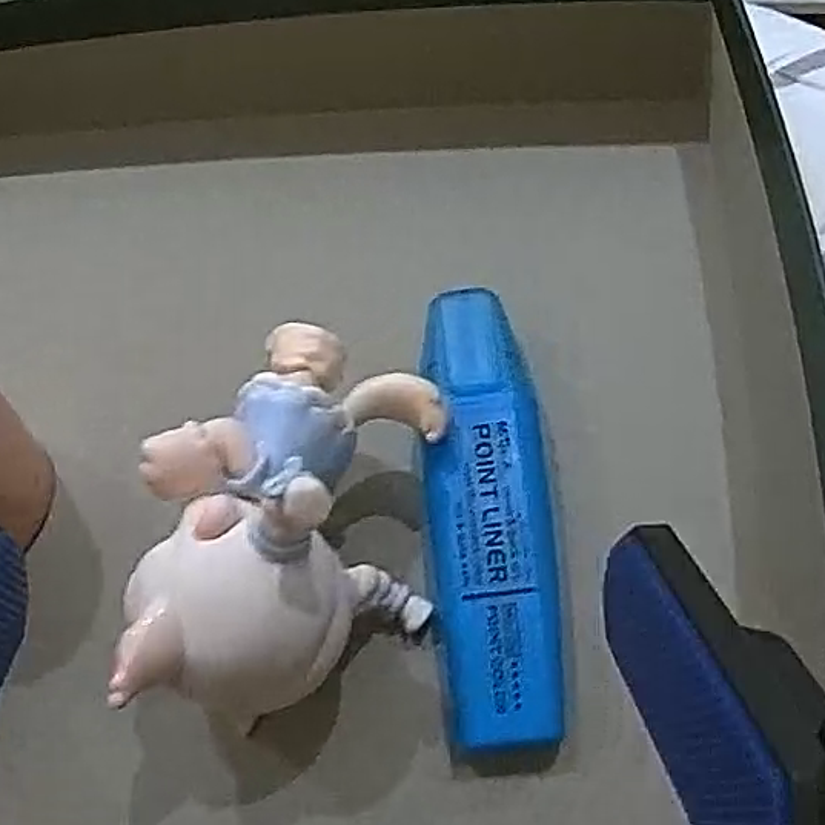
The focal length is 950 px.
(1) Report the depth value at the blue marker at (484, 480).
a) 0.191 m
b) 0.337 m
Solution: a
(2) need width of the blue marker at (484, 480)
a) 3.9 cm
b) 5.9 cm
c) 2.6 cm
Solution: c
